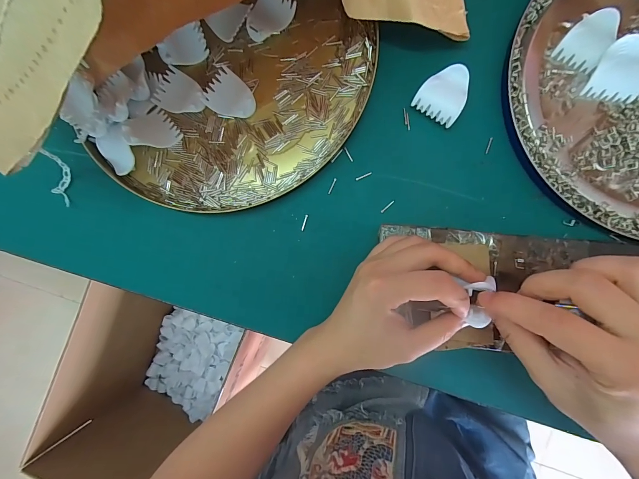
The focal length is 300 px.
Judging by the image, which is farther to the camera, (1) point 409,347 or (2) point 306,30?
(2) point 306,30

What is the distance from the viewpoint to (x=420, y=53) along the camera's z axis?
270mm

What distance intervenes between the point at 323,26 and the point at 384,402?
0.401m

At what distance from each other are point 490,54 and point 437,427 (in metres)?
0.401

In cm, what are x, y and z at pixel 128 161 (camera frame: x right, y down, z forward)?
(-18.5, -7.6, 29.4)

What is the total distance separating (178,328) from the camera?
980mm

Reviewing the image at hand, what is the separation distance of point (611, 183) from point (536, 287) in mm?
152

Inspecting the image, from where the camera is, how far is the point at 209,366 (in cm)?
94.1

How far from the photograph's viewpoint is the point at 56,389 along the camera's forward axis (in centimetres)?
67.4

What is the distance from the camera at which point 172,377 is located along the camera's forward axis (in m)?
0.981

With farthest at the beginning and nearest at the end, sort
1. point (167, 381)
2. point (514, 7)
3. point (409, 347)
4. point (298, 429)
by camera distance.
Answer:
point (167, 381)
point (298, 429)
point (514, 7)
point (409, 347)

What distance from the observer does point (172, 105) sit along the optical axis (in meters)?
0.300

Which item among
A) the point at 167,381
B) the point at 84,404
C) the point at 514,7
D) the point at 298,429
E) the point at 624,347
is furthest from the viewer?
the point at 167,381

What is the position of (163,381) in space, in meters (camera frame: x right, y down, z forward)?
(-0.520, 0.474, 1.014)

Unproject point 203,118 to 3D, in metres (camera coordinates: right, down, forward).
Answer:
(-0.115, -0.119, 0.300)

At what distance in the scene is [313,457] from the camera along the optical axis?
0.294m

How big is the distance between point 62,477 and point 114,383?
218mm

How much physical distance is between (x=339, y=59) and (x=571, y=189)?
0.767 ft

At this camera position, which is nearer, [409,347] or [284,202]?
[409,347]

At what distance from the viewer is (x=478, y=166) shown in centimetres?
27.3

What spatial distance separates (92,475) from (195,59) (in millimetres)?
1101

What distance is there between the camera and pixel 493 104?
0.266 metres

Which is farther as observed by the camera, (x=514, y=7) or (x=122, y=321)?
(x=122, y=321)
